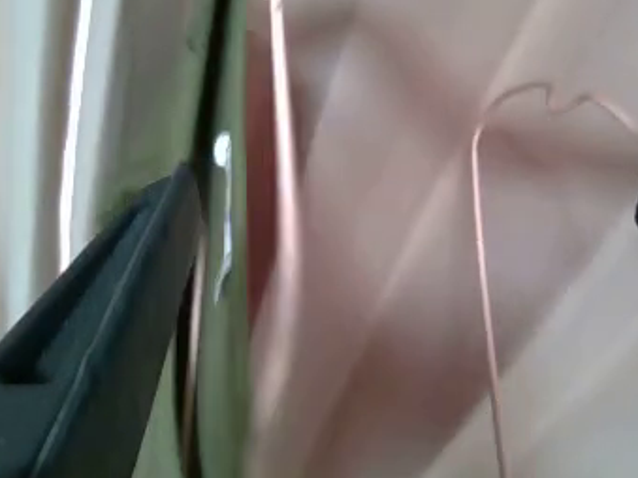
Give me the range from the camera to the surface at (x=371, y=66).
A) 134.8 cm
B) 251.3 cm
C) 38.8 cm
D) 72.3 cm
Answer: C) 38.8 cm
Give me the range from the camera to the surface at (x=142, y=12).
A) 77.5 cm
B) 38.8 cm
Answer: B) 38.8 cm
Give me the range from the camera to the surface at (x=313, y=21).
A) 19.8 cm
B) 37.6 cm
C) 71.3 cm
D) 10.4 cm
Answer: B) 37.6 cm
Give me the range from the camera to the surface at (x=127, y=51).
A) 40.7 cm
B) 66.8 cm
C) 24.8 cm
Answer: A) 40.7 cm
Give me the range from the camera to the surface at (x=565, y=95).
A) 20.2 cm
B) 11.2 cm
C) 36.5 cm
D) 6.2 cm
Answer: C) 36.5 cm
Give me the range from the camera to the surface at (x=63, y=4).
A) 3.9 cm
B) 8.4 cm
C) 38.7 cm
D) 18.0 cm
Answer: C) 38.7 cm
